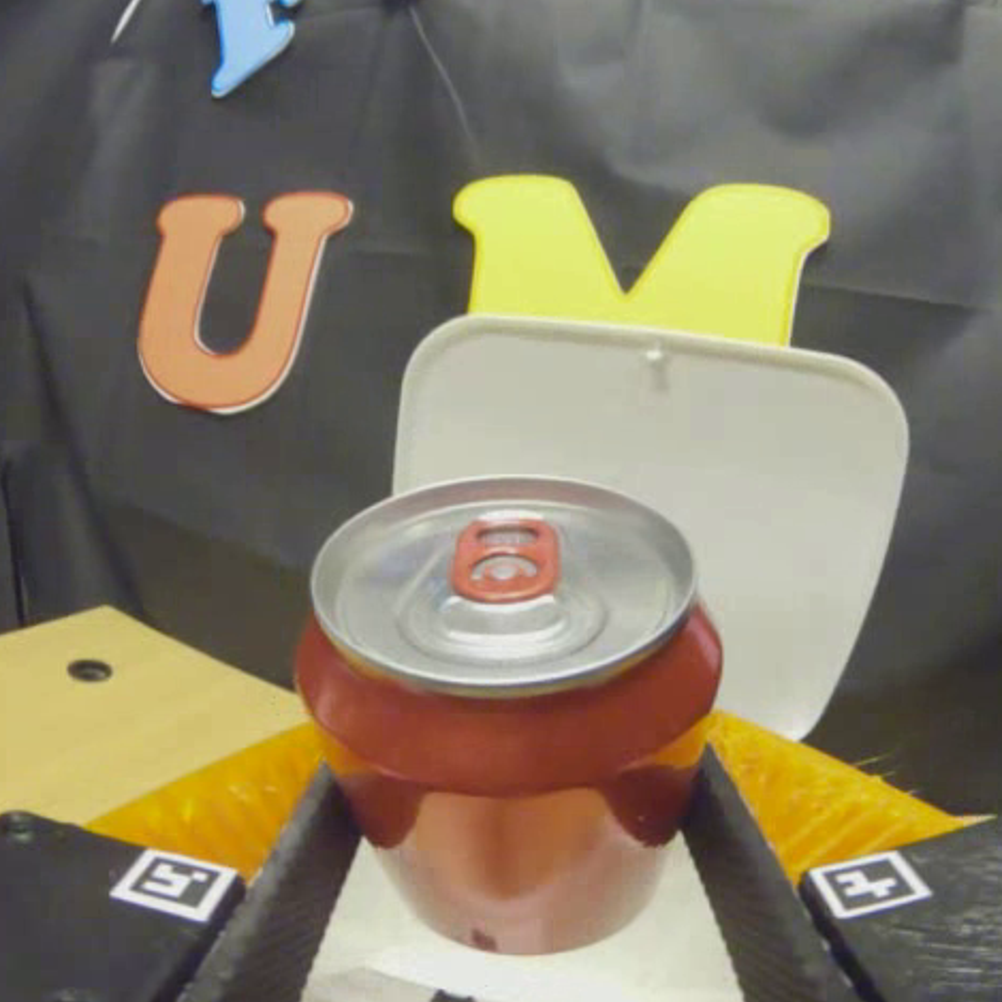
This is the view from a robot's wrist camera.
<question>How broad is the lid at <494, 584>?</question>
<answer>0.055 meters</answer>
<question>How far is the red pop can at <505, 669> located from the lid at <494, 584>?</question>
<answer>0.017 meters</answer>
